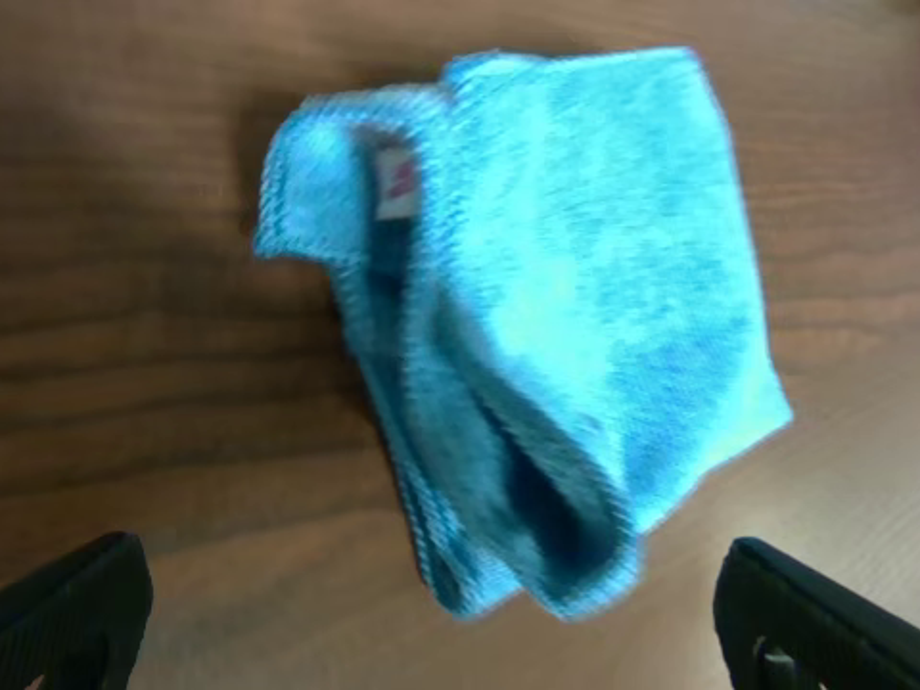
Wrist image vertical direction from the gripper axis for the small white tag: up
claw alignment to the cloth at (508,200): 1.8 centimetres right, 4.1 centimetres up
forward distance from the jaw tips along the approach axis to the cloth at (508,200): 6.5 centimetres
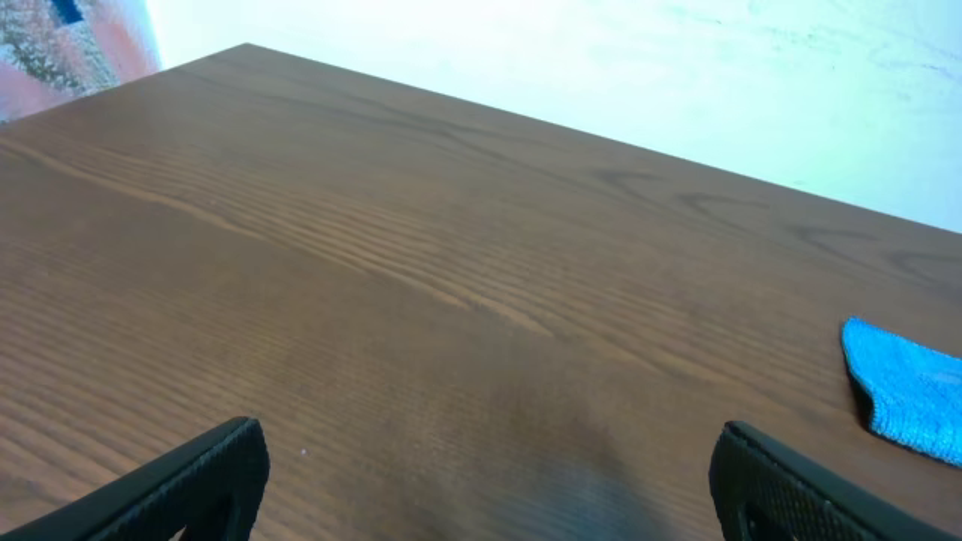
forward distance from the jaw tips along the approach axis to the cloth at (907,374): 20.0 centimetres
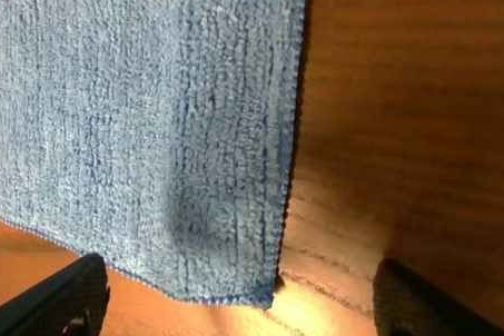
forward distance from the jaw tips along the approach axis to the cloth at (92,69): 5.8 centimetres
